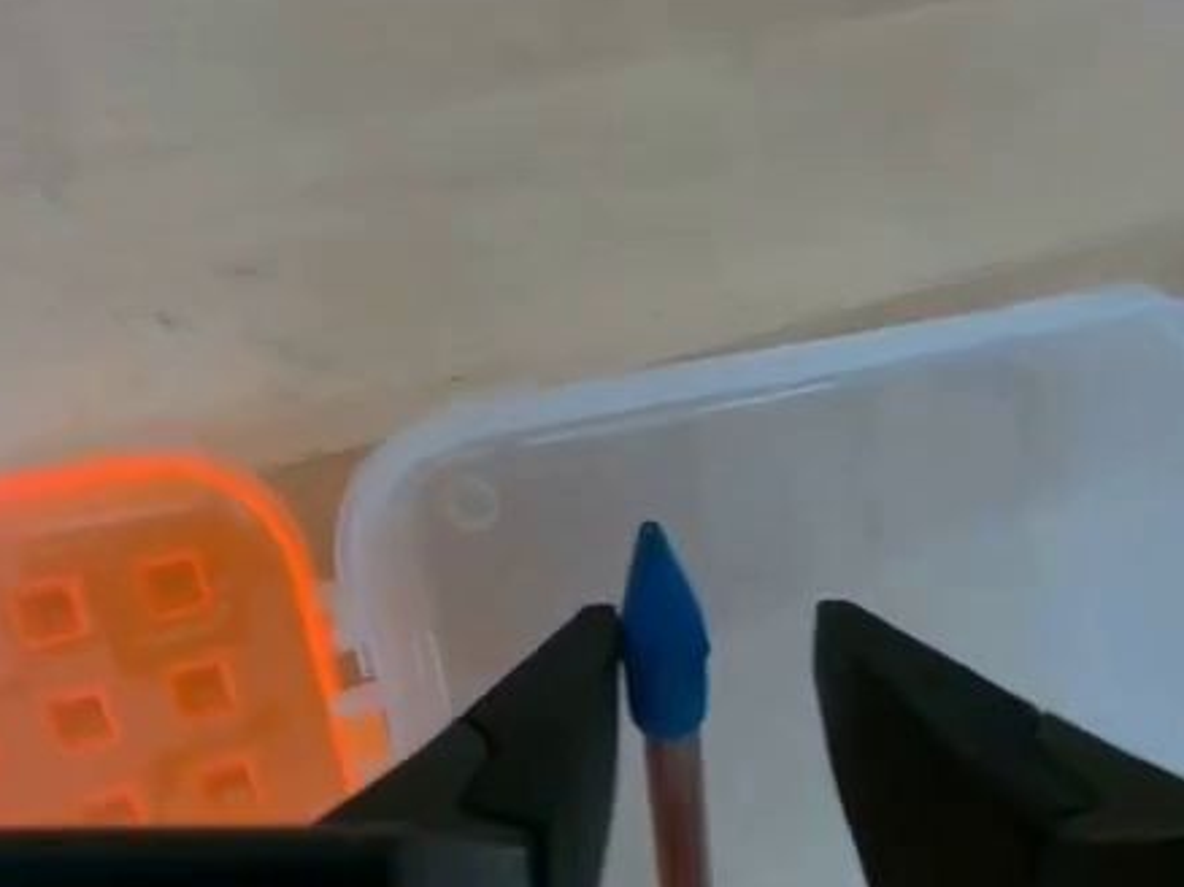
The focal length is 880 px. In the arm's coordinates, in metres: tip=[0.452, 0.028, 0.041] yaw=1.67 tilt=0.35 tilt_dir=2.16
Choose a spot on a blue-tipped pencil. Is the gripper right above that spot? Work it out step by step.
Blue-tipped pencil: at (663, 615)
Going straight down, the gripper lands at: (627, 556)
Error right in the image ≈ -0.009 m (as if seen from straight overhead; perspective puts the point's pixel right of the landing spot)
Error up in the image ≈ 0.005 m (as if seen from straight overhead; perspective puts the point's pixel below the landing spot)
Image right, in the arm's axes = (cos(yaw), sin(yaw)) = (cos(1.67), sin(1.67)) = (-0.099, 0.995)
Image up, in the arm's axes = (-sin(yaw), cos(yaw)) = (-0.995, -0.099)
Move = error right × image right + error up × image up = -0.009 × (-0.099, 0.995) + 0.005 × (-0.995, -0.099) = (-0.004, -0.009) m
Target = tip + move = (0.452, 0.028) + (-0.004, -0.009) = (0.448, 0.019) m
Length of the move = √((-0.004)² + (-0.009)²) = 0.010 m
Lined up (within 0.02 m)? 0.010 < 0.02, so yes
